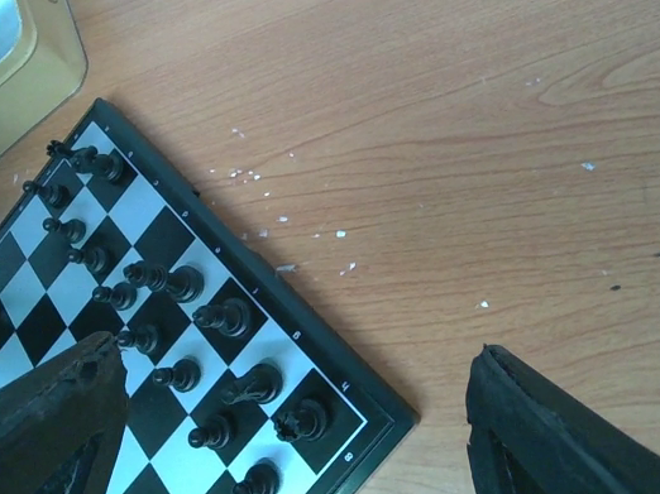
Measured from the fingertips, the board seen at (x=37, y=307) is 268 mm away.
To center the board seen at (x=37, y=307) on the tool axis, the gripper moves 164 mm left and 132 mm down.
